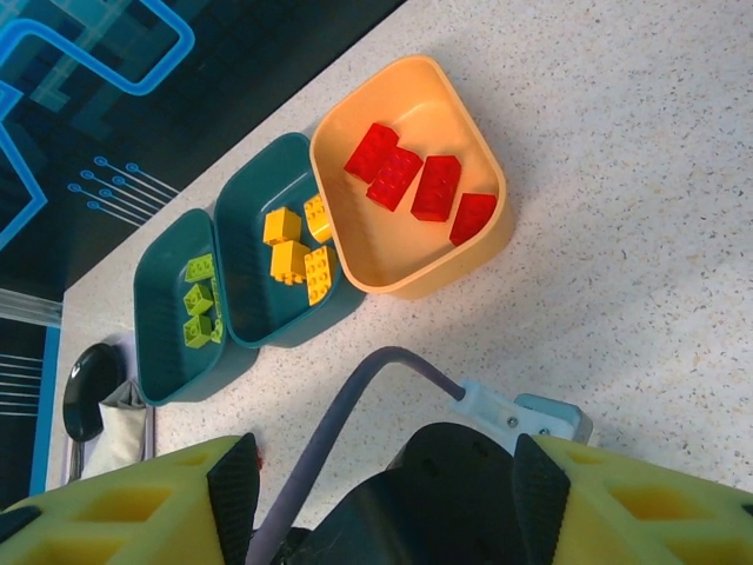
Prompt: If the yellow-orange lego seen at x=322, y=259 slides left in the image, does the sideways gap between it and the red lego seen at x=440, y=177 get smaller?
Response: no

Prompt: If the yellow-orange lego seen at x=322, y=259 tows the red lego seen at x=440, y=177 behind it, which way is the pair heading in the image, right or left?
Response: left

